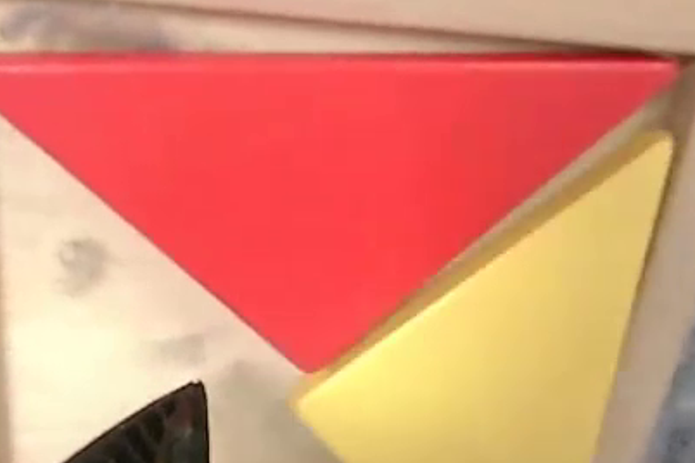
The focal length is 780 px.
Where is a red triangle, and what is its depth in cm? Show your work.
Position in the image: (308, 187)
Edge pixels: (315, 55), (316, 369)
Size in pixels = √((316 - 315)² + (369 - 55)²) = 314 px
Physical size ≈ 5.1 cm
Depth = focal length × physical size / size in pixels = 780 × 5.1 / 314 = 12.7 cm
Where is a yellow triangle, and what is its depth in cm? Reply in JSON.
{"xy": [509, 394], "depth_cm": 13.0}
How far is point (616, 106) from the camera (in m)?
0.11
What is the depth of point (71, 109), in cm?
10.8
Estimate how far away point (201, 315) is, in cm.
13.2
